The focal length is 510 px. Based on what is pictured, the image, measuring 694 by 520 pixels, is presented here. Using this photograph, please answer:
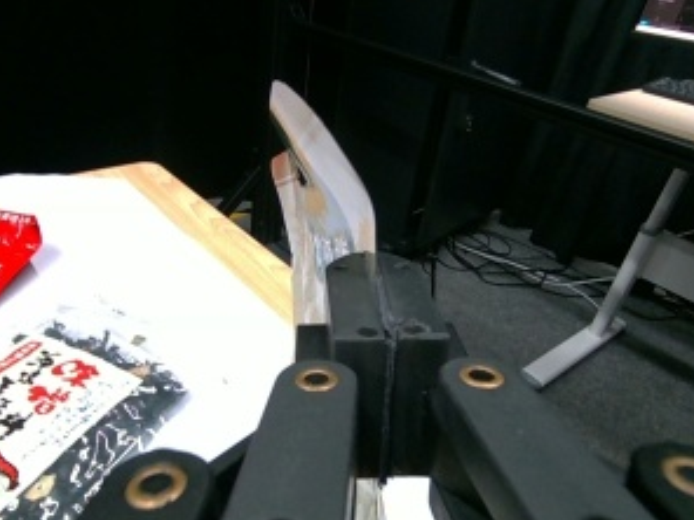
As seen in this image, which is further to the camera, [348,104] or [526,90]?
[348,104]

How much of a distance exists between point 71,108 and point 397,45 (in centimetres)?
89.5

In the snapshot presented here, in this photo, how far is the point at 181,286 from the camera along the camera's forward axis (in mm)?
463

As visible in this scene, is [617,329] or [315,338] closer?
[315,338]

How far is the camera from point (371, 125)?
158.7 cm

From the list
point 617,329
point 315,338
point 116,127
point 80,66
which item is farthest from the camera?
point 617,329

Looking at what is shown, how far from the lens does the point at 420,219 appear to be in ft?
5.566

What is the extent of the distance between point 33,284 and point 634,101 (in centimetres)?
113.3

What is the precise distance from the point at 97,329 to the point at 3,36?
1.080 meters

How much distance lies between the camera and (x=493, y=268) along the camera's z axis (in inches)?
75.36

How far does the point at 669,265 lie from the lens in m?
1.434

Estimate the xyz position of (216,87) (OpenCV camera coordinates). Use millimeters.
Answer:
(-397, -524, 1529)

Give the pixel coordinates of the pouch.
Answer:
(327, 214)

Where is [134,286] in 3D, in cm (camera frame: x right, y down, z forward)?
(-19.3, 2.5, 45.3)

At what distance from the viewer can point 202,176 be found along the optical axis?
1653 millimetres

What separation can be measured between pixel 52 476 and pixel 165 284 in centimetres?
21.5

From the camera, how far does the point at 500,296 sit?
1.763 metres

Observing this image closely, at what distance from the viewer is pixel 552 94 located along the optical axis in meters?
1.903
